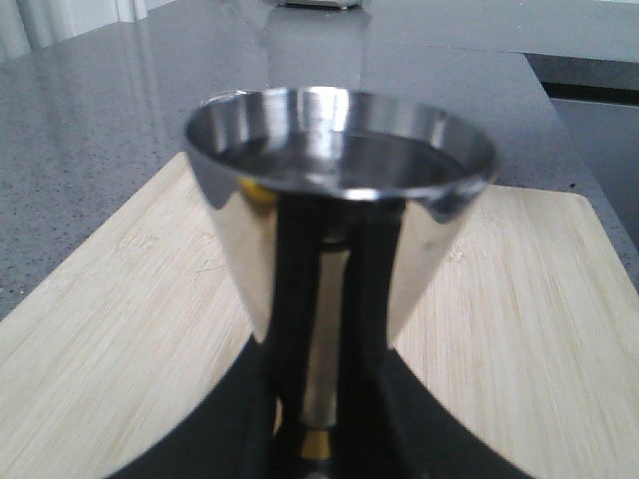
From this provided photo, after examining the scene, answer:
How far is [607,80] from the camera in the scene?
2.350 feet

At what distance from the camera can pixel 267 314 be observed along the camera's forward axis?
0.07 metres

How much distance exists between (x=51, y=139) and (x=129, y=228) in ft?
0.64

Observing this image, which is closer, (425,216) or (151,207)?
(425,216)

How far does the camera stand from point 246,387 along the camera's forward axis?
0.08 metres

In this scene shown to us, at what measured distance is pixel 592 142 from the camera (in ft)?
2.46

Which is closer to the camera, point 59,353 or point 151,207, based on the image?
point 59,353

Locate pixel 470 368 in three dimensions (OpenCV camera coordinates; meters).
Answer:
(0.060, 0.060, 0.198)

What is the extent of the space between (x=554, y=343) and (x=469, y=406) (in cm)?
5.5

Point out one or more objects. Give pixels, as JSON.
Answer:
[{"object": "gold band", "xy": [317, 443]}]

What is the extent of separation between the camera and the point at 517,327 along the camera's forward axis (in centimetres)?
21.9

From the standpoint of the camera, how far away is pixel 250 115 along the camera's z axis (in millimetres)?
91

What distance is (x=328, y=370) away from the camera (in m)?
0.08

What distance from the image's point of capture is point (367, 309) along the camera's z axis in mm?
70

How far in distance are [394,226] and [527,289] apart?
0.670ft

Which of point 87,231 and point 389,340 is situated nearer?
point 389,340

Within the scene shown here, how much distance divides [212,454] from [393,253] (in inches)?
1.36

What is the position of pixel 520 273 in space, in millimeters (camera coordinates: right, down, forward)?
(102, 28, 251)
